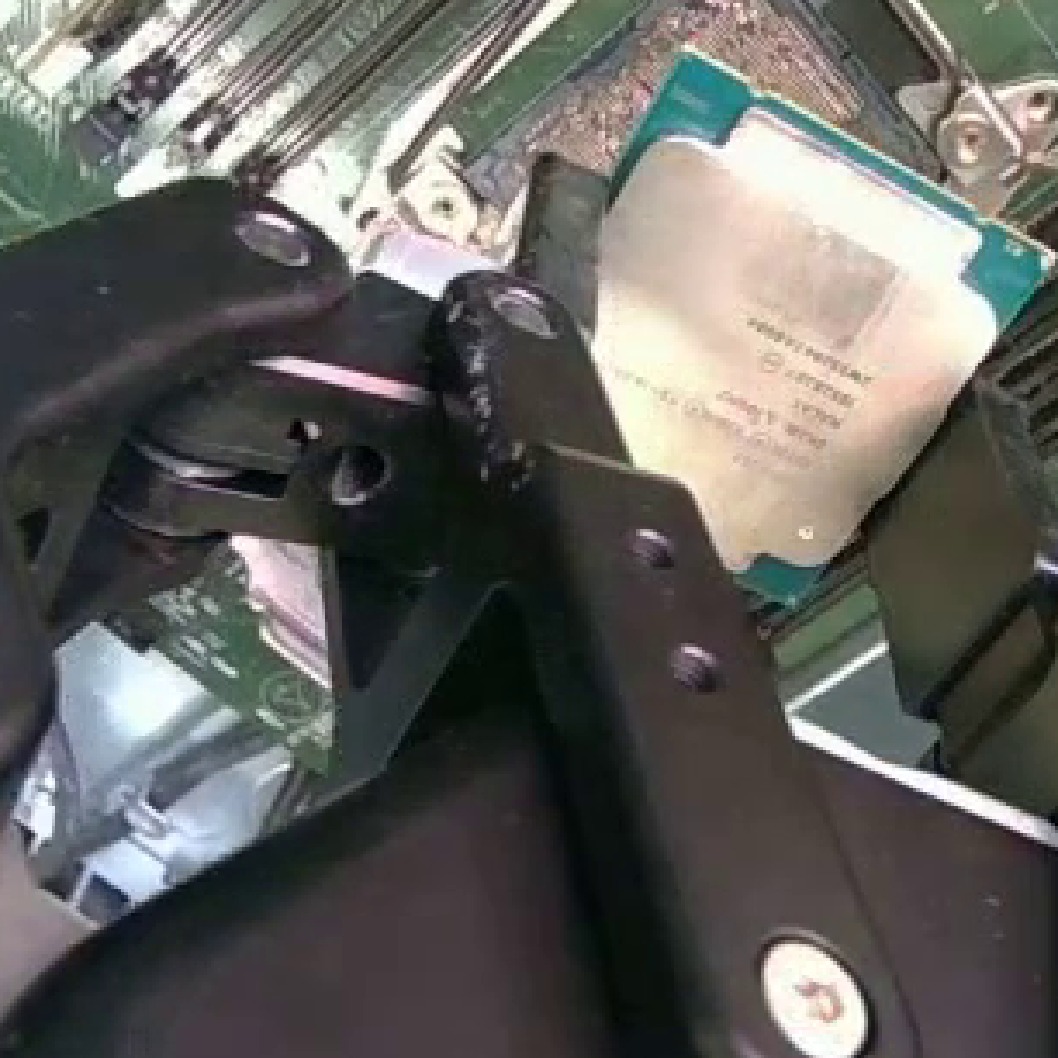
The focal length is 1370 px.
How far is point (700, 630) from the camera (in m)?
0.081
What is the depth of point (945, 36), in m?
0.215
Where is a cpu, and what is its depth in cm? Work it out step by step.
Location: (796, 368)
Endpoints: (602, 235), (928, 439)
Span in the image = sqrt((928 - 602)**2 + (439 - 235)**2) = 385 px
Actual span ~ 4.2 cm
Depth = focal length * actual span / span in the image = 1370 * 4.2 / 385 = 14.9 cm
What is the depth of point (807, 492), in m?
0.152
